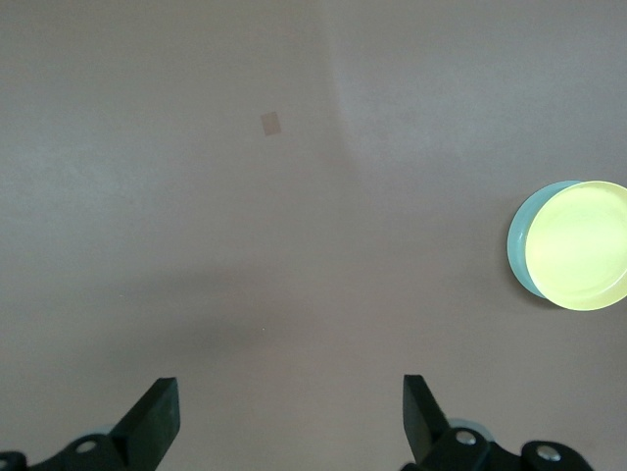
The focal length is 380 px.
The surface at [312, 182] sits 21.7 inches from the camera.
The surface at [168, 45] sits 20.7 inches from the camera.
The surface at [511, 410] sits 23.7 inches from the camera.
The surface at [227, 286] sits 22.5 inches from the camera.
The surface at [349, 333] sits 23.0 inches from the camera.
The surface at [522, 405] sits 23.7 inches from the camera.
